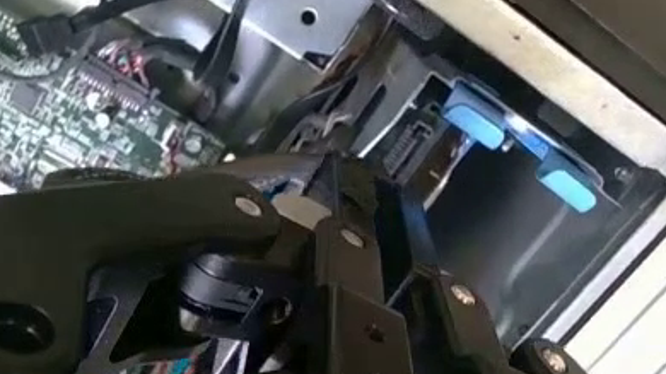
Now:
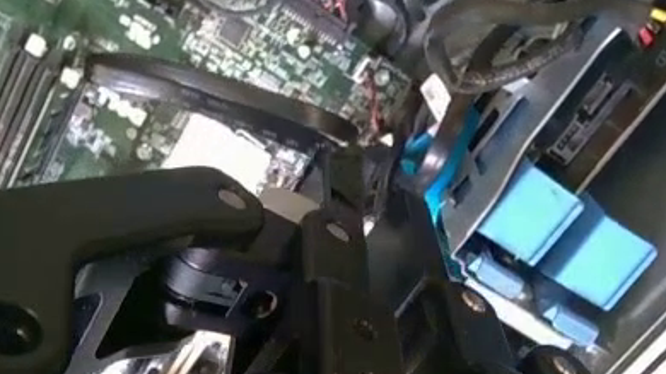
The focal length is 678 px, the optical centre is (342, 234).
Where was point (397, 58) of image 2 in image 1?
[208, 124]
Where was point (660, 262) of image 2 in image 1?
hidden
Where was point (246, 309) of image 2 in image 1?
on the gripper
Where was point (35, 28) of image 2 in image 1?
out of view
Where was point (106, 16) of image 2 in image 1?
out of view
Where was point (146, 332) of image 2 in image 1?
on the gripper
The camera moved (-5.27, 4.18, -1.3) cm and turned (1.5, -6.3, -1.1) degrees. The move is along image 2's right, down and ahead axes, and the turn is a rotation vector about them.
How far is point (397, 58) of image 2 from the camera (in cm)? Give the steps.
Match in image 1: (208, 124)
Lens distortion: small
Without the rotation = (208, 124) rotated by (-1.5, 6.3, 1.1) degrees = (286, 142)
Parallax in x = 286 - 397 = -111 px
Pixels from centre = 286 - 342 = -56 px
Depth = (focal length × move right - pixels from centre × move ahead) / parallax = (678 × (-5.27) - (-56) × (-1.3)) / (-111) = (-3573.06 - 72.8) / (-111) = -3645.86 / (-111) = 32.8 cm
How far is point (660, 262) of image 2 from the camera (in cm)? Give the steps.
Match in image 1: hidden, so can't triangulate
Estimated depth ≈ 23.4 cm
